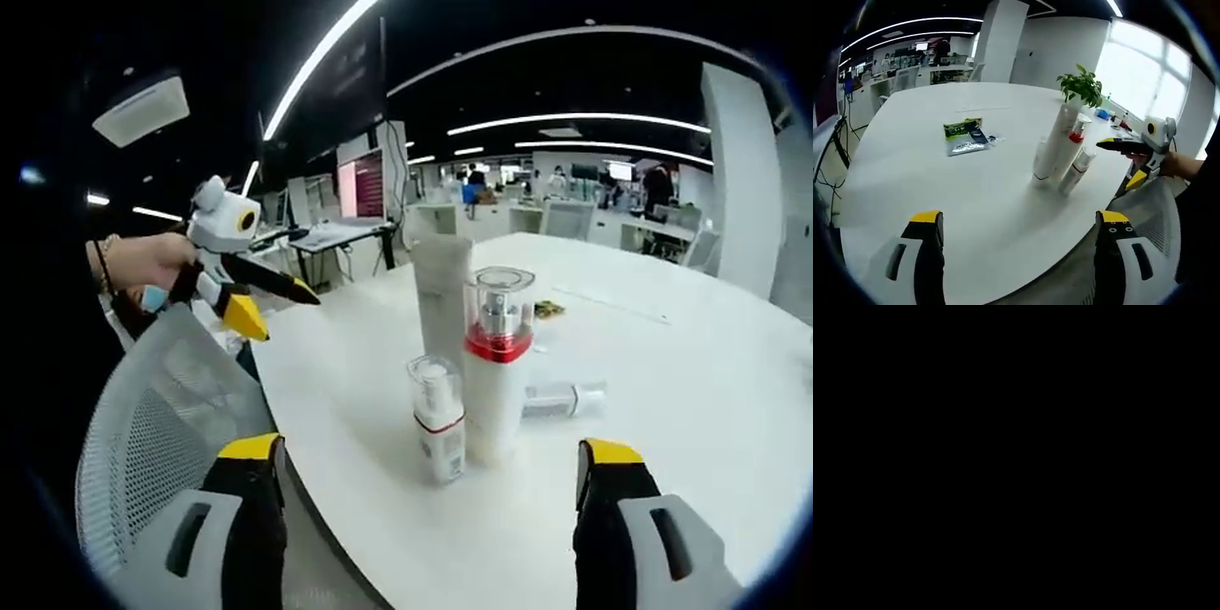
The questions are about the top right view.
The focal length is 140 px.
What is the Euclidean distance between the table at pixel column 940, row 191 and the surface at column 1024, row 249 in millimetres?
Going straight from the table at pixel column 940, row 191 to the surface at column 1024, row 249 covers 191 mm.
Tell me the distance from the viewpoint to the table at pixel column 940, row 191. Give it in millimetres.
Looking through the camera, the table at pixel column 940, row 191 is about 227 mm away.
How far back from the lens is the surface at column 993, row 62 in millimetres?
In this image, the depth of the surface at column 993, row 62 is roughly 2430 mm.
Could you estimate how much farther the surface at column 917, row 181 is from the camera than the surface at column 1104, row 236 in millimetres?
Seen from the camera, the surface at column 917, row 181 lies further off than the surface at column 1104, row 236 by about 158 mm.
